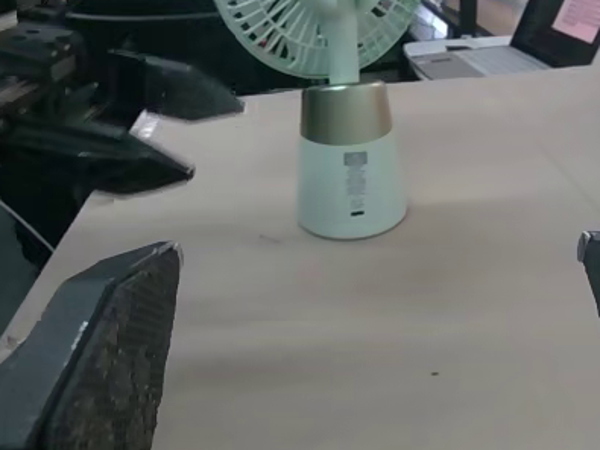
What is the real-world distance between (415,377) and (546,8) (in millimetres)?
990

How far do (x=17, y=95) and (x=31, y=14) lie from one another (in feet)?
0.163

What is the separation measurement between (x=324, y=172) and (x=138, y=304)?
333mm

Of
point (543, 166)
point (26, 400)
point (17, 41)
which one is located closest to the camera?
point (26, 400)

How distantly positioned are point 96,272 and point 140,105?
0.251 m

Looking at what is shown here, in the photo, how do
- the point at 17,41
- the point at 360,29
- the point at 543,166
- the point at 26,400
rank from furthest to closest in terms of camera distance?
the point at 543,166 > the point at 360,29 > the point at 17,41 > the point at 26,400

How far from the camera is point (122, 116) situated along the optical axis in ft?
1.027

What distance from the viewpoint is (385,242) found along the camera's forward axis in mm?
419

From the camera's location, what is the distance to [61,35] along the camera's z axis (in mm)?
268

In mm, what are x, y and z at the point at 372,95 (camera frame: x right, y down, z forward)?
(49, -88, 395)

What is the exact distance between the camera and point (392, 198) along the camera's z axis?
1.389ft

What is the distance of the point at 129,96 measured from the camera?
31.1 cm

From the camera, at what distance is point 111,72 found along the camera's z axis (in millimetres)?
302

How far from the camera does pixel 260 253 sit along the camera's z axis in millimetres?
418

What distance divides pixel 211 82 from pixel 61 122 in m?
0.098

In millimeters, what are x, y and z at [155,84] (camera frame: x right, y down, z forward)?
(-75, -74, 311)

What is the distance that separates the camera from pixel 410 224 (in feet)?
1.431

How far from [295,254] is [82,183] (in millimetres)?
197

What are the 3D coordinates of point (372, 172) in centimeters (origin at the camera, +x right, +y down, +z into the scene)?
(5.1, -3.7, 40.7)

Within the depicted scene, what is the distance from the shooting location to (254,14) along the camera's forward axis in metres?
0.377

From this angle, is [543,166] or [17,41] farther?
[543,166]

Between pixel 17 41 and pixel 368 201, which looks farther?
pixel 368 201
